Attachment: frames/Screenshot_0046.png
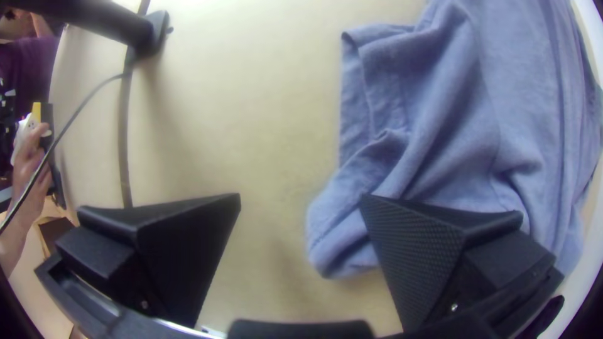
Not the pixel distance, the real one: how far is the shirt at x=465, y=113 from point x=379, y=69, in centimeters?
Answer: Straight line: 5.8 cm.
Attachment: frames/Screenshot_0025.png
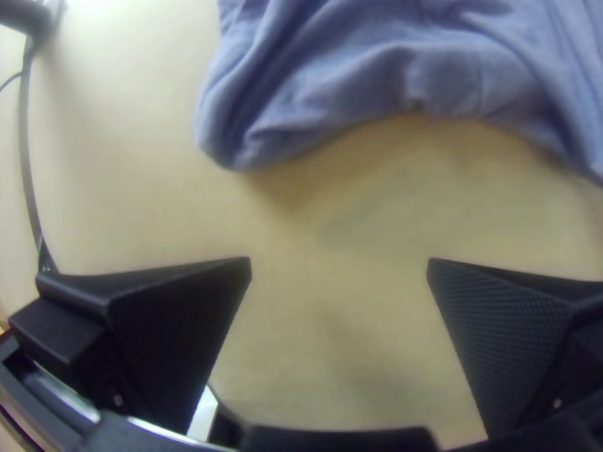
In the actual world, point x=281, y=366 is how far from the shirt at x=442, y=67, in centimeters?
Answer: About 18.8 cm, straight-line.
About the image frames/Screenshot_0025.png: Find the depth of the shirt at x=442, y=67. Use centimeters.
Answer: It's roughly 10.6 cm from the lens.
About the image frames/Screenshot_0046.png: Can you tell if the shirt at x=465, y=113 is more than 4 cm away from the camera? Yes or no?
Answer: yes
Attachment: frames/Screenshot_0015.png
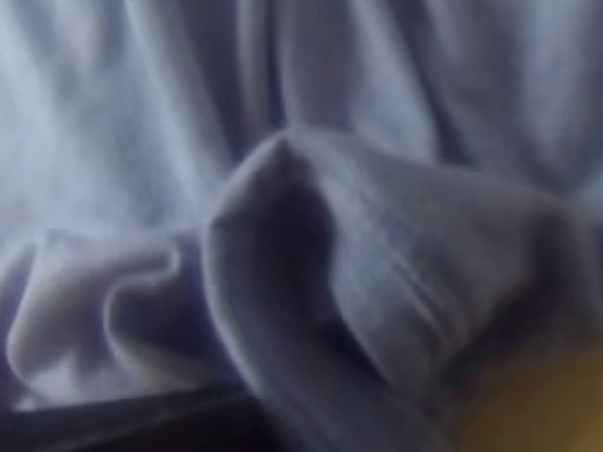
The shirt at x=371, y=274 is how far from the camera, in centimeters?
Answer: Looks like 9.5 cm.
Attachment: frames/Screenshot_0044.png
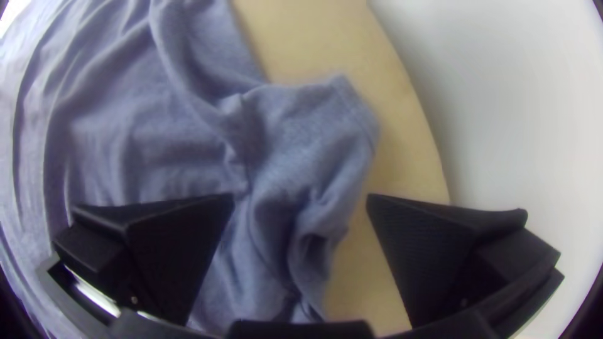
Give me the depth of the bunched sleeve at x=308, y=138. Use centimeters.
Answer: Approximately 12.9 cm.
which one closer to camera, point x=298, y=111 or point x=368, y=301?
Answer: I'd say point x=298, y=111.
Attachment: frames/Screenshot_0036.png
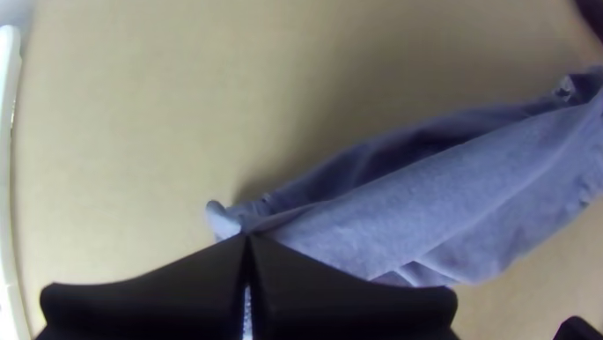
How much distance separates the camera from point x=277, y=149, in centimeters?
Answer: Somewhere near 23.3 cm.
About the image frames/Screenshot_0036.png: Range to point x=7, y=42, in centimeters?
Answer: Estimated at 20.7 cm.
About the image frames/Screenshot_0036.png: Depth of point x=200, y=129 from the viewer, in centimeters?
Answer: Close to 23.1 cm.
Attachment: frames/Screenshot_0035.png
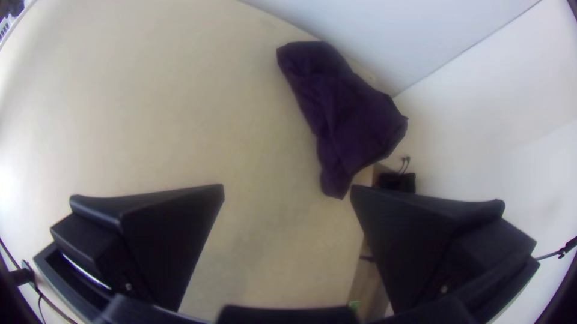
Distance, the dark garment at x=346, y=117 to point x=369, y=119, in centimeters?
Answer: It comes to 4.6 cm.
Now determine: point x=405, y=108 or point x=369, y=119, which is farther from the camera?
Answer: Point x=405, y=108.
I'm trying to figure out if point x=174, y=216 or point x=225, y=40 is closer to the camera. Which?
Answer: Going with point x=174, y=216.
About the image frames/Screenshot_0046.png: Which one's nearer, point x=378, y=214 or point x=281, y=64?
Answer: Closer: point x=378, y=214
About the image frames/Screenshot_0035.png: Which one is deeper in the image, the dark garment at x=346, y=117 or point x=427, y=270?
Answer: The dark garment at x=346, y=117 is further.
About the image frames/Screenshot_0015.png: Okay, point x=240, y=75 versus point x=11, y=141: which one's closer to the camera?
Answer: Point x=240, y=75 is closer to the camera.
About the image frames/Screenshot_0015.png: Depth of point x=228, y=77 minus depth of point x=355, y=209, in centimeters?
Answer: Around 3.7 cm deeper.
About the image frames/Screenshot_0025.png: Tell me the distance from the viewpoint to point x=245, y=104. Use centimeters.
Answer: The camera is 12.2 cm from point x=245, y=104.
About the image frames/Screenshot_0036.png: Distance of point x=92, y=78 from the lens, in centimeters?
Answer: I'd say 23.1 cm.
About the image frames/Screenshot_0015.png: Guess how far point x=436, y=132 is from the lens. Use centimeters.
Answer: About 11.5 cm.
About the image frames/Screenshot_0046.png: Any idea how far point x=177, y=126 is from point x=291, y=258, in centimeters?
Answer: They're about 12.4 cm apart.
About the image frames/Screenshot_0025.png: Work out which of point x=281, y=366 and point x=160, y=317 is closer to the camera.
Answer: Looks like point x=160, y=317.
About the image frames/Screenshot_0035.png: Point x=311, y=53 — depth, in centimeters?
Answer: Approximately 36.4 cm.
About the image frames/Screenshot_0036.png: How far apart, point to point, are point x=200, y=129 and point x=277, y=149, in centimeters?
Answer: They're about 6.3 cm apart.
